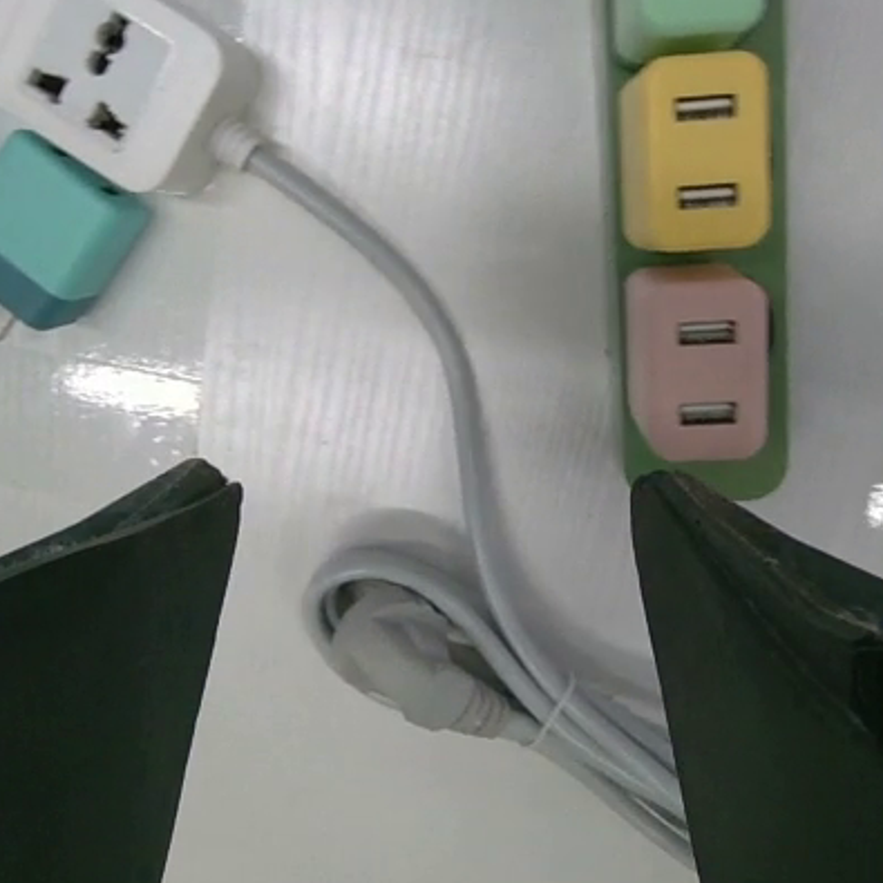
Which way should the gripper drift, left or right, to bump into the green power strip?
right
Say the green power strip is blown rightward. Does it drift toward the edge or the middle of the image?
the edge
